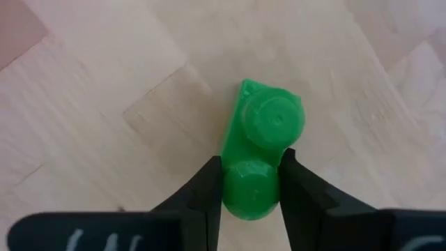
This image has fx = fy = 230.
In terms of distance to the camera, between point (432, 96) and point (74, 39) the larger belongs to point (432, 96).
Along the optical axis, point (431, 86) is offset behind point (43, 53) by 3.0cm.
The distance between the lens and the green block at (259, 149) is 10.1cm.
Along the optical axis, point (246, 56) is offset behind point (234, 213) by 3.0cm.
